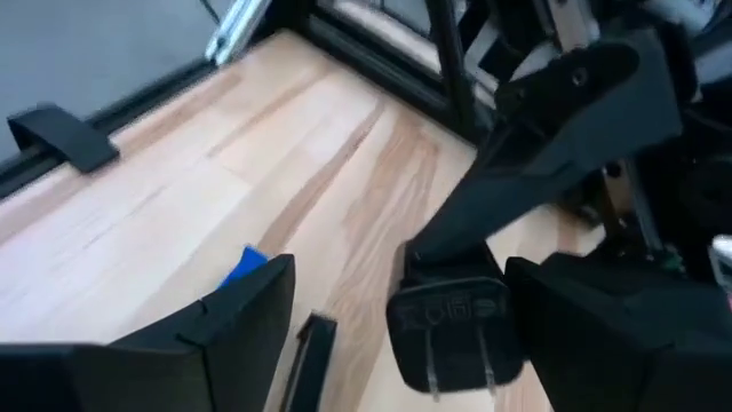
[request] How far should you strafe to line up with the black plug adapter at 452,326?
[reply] Close to 0.4in to the right.
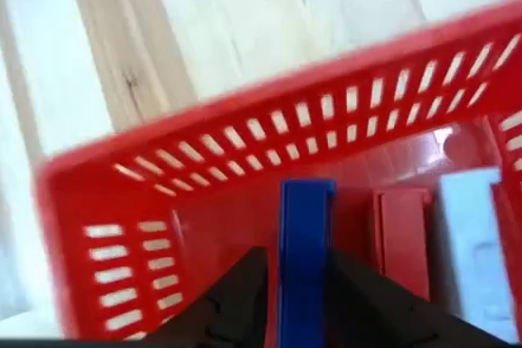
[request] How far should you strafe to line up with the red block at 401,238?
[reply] Close to 1.2in to the right.
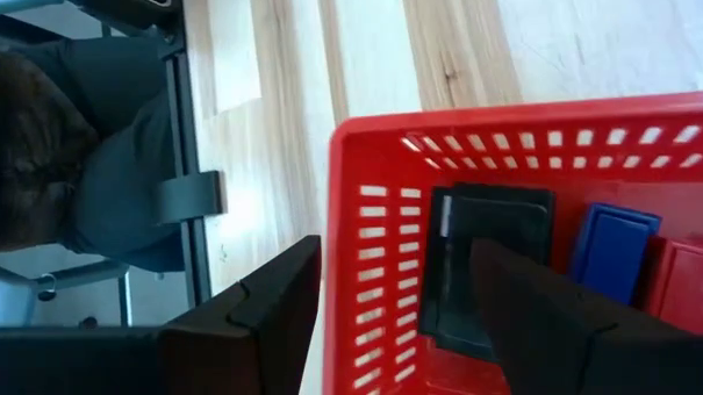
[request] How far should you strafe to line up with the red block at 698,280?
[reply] Close to 3.0in to the right.
